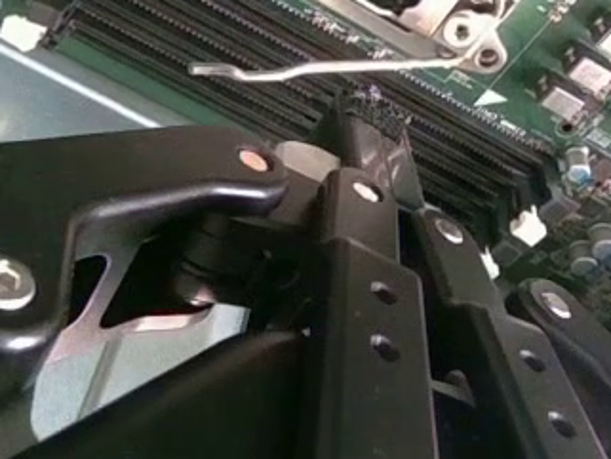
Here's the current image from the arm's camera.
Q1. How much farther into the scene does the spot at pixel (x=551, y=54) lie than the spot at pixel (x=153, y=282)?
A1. By about 0.081 meters.

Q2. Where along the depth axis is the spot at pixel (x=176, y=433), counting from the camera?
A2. I'd estimate 0.071 meters.

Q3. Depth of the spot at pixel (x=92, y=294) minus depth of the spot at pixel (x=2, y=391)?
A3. By about 0.025 meters.

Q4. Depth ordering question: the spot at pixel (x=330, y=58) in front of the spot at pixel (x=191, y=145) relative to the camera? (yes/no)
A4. No.

